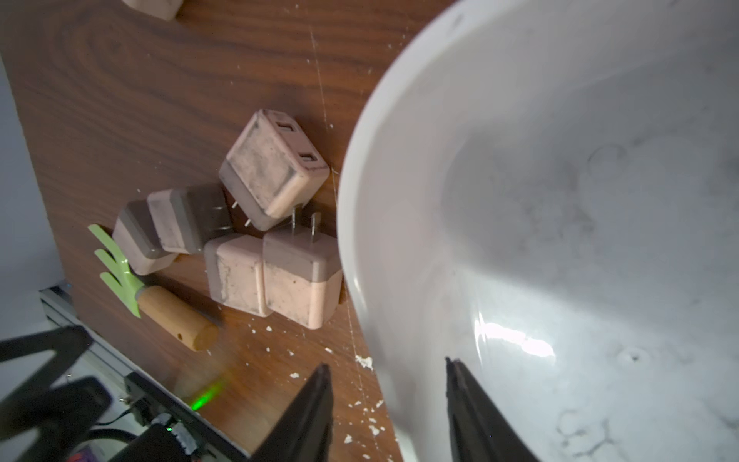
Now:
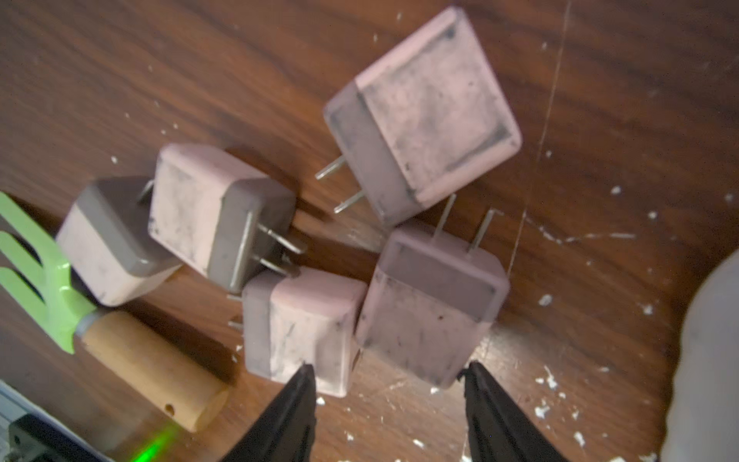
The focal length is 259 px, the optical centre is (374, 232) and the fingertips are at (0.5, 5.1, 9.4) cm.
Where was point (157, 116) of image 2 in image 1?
[151, 159]
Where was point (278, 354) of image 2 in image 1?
[225, 287]
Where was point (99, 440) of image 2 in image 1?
[175, 387]
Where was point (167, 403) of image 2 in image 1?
[178, 333]
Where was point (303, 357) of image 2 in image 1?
[238, 289]
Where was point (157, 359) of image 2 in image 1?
[173, 308]
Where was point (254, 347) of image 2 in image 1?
[213, 283]
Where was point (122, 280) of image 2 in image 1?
[143, 260]
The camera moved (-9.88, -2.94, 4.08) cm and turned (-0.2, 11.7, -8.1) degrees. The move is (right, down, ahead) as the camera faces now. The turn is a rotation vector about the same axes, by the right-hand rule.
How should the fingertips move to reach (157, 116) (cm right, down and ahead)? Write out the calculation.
Match in image 1: (151, 159)
Lens distortion: small
With the camera's turn undone = (151, 159) rotated by (0.2, -11.7, 8.1) degrees = (54, 98)
Shift in x = 54 - 157 = -103 px
Pixels from centre = 54 - 374 = -320 px
Depth = (focal length * move right - pixels from centre * move ahead) / shift = (259 * (-9.88) - (-320) * 4.08) / (-103) = (-2558.92 - (-1305.6)) / (-103) = -1253.32 / (-103) = 12.2 cm
Right of the camera ~ -10.3 cm
Down from the camera ~ -5.0 cm
Offset = (right, down, depth) - fingertips = (-10.3, -5.0, 12.2) - (0.5, 5.1, 9.4) = (-10.8, -10.1, 2.8) cm
Between the fingers? no
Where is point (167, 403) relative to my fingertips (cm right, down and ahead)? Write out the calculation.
Match in image 1: (178, 333)
Lens distortion: small
With the camera's turn undone = (178, 333) rotated by (0.2, -11.7, 8.1) degrees = (62, 315)
Shift in x = 62 - 167 = -105 px
Pixels from centre = 62 - 374 = -312 px
Depth = (focal length * move right - pixels from centre * move ahead) / shift = (259 * (-9.88) - (-312) * 4.08) / (-105) = (-2558.92 - (-1272.96)) / (-105) = -1285.96 / (-105) = 12.2 cm
Right of the camera ~ -9.8 cm
Down from the camera ~ 7.5 cm
Offset = (right, down, depth) - fingertips = (-9.8, 7.5, 12.2) - (0.5, 5.1, 9.4) = (-10.3, 2.4, 2.8) cm
Between the fingers? no
